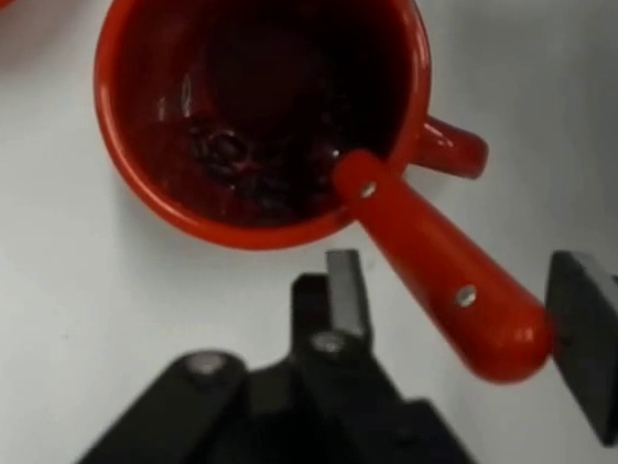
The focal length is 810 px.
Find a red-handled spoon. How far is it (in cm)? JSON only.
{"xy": [489, 316], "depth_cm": 14.5}
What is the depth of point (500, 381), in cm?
14.6
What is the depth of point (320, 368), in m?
0.122
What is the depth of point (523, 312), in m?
0.144
